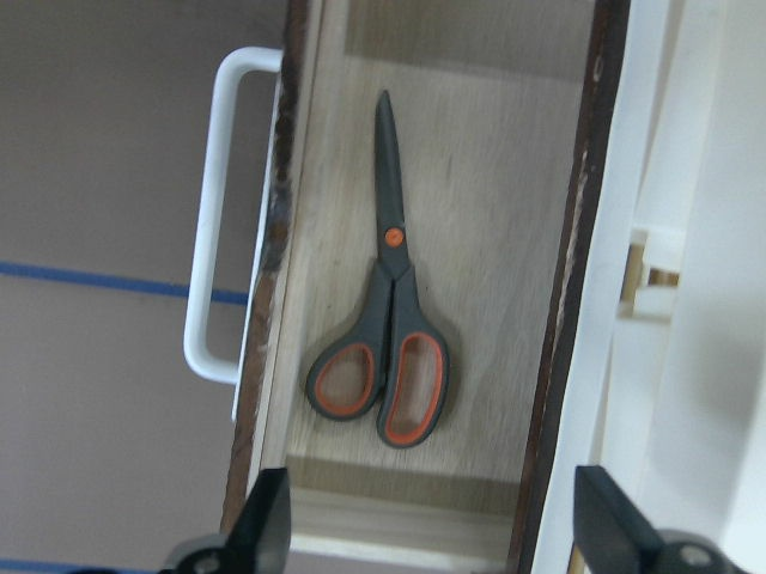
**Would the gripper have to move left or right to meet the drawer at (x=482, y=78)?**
Hmm, right.

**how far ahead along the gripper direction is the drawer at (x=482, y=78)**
About 14.5 cm along the axis.

